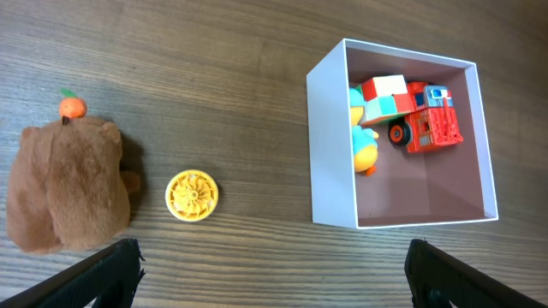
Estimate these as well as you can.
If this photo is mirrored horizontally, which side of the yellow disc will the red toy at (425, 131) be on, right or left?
Left

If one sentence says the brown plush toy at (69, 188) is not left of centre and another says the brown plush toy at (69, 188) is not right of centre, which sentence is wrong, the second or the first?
The first

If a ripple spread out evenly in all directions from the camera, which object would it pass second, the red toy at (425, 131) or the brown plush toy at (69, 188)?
The red toy

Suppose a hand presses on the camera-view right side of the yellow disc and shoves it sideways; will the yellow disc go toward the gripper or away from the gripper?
Away from the gripper

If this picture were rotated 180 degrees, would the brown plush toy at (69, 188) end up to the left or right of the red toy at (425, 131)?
Right

